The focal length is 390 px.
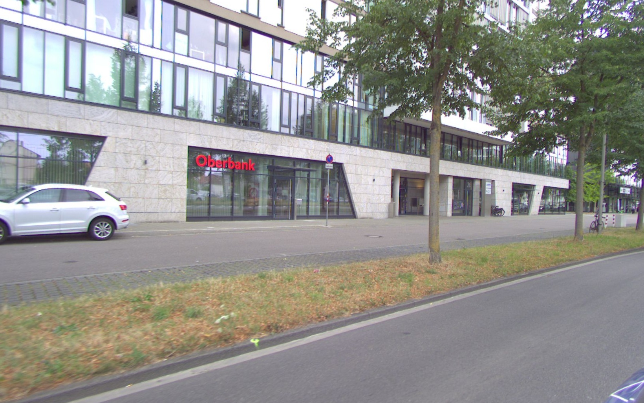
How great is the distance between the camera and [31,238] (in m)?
11.1

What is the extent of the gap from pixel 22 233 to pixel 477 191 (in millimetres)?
34856

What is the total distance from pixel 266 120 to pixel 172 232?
10817mm

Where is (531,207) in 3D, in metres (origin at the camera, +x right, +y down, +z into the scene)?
(23.56, 0.65, 44.66)

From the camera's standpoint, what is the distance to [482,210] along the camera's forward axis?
38.8 m

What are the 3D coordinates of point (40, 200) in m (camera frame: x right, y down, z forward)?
(-8.72, -0.03, 11.81)

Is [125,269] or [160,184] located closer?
[125,269]

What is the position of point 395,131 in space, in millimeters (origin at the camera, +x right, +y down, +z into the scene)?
(5313, -4869, 28526)

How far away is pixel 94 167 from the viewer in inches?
615

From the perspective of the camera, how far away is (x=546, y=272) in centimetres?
878

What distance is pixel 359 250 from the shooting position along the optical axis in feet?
37.5

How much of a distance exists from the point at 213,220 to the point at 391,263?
41.4 ft

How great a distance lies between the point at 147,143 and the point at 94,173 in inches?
96.6

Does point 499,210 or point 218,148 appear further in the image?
point 499,210

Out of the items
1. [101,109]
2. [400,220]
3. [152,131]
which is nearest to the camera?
[101,109]

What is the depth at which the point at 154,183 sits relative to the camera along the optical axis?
17.2 m

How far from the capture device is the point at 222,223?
17.7 metres

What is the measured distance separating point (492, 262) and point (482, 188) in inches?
1218

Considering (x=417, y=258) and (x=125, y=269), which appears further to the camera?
(x=417, y=258)

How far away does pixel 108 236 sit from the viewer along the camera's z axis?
1173 centimetres

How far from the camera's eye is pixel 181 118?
17.9 meters

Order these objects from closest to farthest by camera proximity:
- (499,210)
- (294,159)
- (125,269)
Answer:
(125,269)
(294,159)
(499,210)

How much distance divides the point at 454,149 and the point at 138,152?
25.9 m
